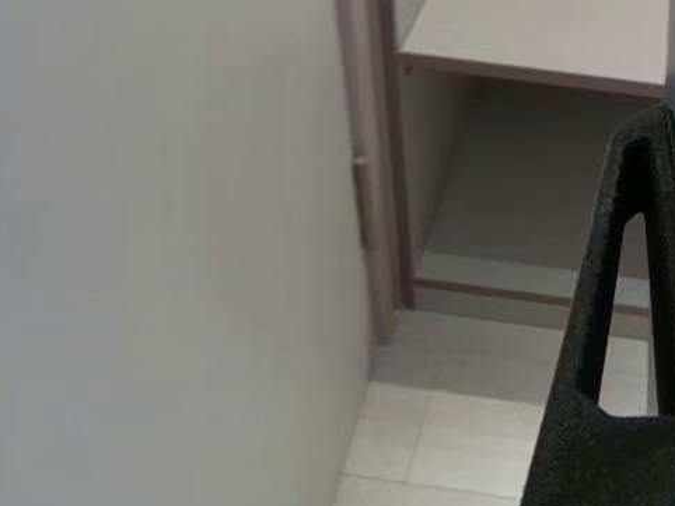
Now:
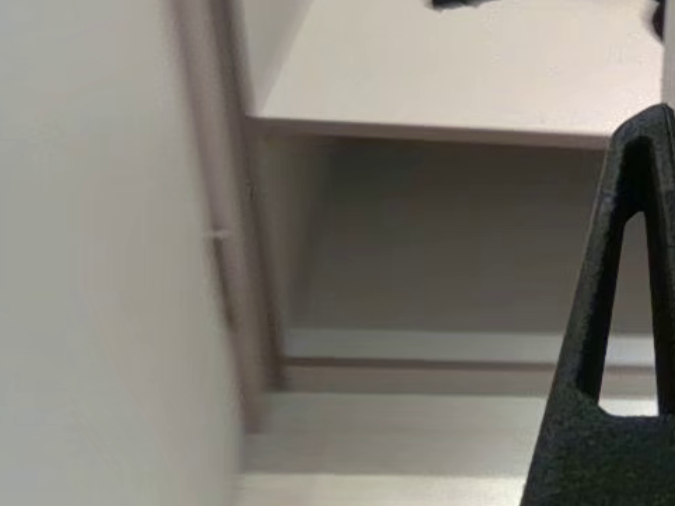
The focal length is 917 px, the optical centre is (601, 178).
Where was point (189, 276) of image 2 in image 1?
[331, 200]
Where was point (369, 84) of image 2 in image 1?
[508, 26]
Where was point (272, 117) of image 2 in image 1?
[414, 52]
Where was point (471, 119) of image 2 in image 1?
[604, 68]
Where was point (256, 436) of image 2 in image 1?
[385, 348]
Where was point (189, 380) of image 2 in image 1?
[326, 295]
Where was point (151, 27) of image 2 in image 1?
out of view
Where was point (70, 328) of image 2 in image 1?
[226, 246]
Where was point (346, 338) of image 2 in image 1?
[470, 265]
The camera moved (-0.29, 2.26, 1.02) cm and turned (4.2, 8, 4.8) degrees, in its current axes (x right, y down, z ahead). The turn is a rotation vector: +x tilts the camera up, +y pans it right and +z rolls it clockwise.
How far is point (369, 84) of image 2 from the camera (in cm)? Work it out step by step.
In image 1: (508, 26)
Lens distortion: small
Corrected for the turn = (508, 26) rotated by (-4.2, -8, -4.8) degrees = (368, 105)
Parallax in y = 105 - 84 = 21 px
Pixels from centre = 105 - 178 = -73 px
Depth = (focal length × move down - pixels from centre × move ahead) / parallax = (917 × 2.26 - (-73) × 1.02) / 21 = (2072.42 - (-74.46)) / 21 = 2146.88 / 21 = 102.2 cm
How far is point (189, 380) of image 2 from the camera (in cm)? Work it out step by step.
In image 1: (326, 295)
Lens distortion: small
Corrected for the turn = (326, 295) rotated by (-4.2, -8, -4.8) degrees = (189, 402)
Parallax in y = 402 - 380 = 22 px
Pixels from centre = 402 - 178 = 224 px
Depth = (focal length × move down - pixels from centre × move ahead) / parallax = (917 × 2.26 - 224 × 1.02) / 22 = (2072.42 - 228.48) / 22 = 1843.94 / 22 = 83.8 cm
